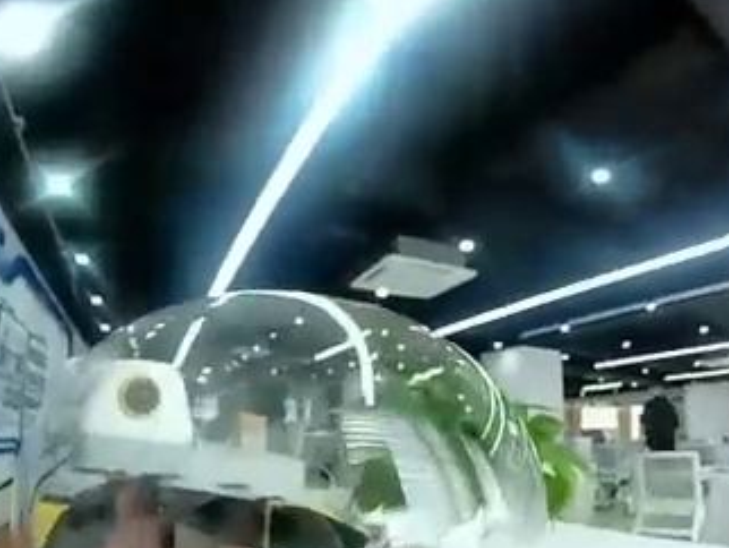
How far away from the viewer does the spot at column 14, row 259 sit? about 320.8 cm
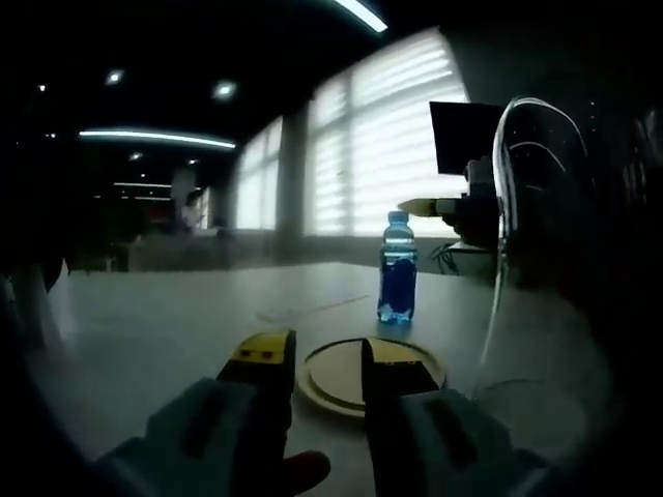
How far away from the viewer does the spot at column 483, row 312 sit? about 38.6 cm
